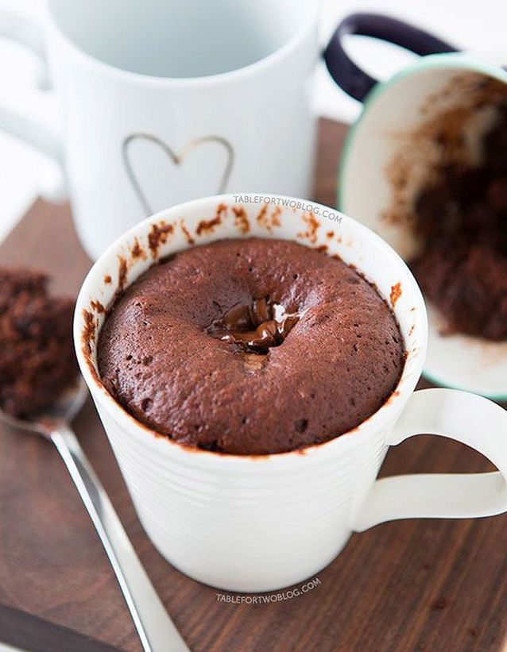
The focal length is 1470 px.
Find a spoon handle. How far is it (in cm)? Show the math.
Location: (119, 551)
Edge pixels: (59, 427), (167, 651)
Apparent span = √((167 − 59)² + (651 − 427)²) = 249 px
Actual span ≈ 6.7 cm
Distance = focal length × actual span / apparent span = 1470 × 6.7 / 249 = 39.6 cm
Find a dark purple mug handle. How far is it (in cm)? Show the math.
Location: (382, 32)
Edge pixels: (327, 63), (452, 45)
Apparent span = √((452 − 327)² + (63 − 45)²) = 126 px
Actual span ≈ 3.9 cm
Distance = focal length × actual span / apparent span = 1470 × 3.9 / 126 = 45.5 cm
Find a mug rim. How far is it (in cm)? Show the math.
Location: (226, 457)
Edge pixels: (73, 326), (419, 376)
Apparent span = √((419 − 73)² + (376 − 326)²) = 350 px
Actual span ≈ 8.4 cm
Distance = focal length × actual span / apparent span = 1470 × 8.4 / 350 = 35.3 cm
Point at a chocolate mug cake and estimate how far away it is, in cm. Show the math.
Location: (250, 348)
Edge pixels: (98, 348), (403, 348)
Apparent span = 403 − 98 = 305 px
Actual span ≈ 7.6 cm
Distance = focal length × actual span / apparent span = 1470 × 7.6 / 305 = 36.6 cm
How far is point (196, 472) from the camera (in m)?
0.34
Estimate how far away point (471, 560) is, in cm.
40.4
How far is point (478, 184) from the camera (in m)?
0.50
